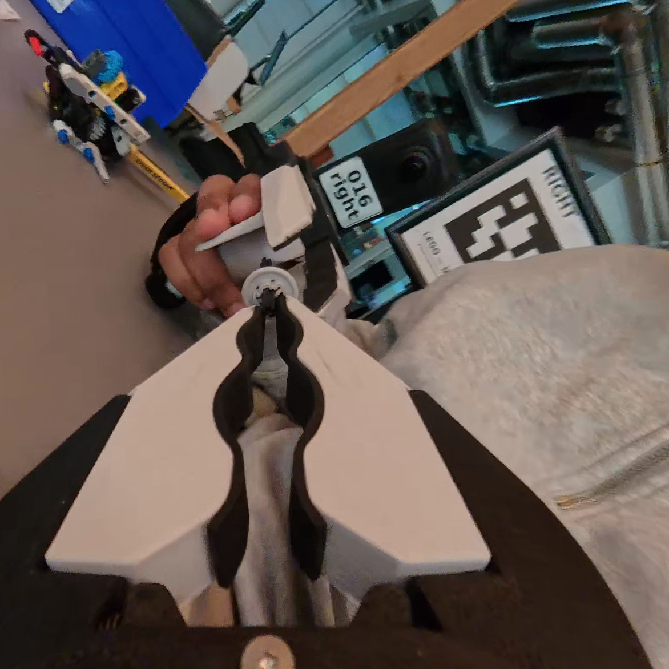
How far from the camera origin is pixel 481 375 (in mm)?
290

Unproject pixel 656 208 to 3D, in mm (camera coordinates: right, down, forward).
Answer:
(1861, -736, 3025)

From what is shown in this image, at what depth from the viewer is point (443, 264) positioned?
855mm

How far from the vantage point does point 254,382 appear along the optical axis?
33.3 cm

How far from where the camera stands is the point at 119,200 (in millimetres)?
334

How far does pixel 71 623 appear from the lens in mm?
52

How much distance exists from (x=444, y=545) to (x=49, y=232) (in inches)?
9.41

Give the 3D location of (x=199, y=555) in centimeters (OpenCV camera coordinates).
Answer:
(-2.0, 3.3, 6.5)

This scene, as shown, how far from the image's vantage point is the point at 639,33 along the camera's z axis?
8.131 ft

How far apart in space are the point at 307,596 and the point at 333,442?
0.471 ft

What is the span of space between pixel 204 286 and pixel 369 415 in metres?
0.197

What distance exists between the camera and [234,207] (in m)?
0.224

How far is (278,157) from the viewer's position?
0.230m

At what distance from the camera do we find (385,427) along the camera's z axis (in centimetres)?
8.9

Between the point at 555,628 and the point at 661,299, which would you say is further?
the point at 661,299

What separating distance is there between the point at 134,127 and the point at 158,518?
34.7cm

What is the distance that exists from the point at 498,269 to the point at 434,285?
1.86 inches

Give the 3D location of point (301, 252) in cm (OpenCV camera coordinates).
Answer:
(-2.1, -4.6, 26.2)

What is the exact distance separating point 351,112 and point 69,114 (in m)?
2.764
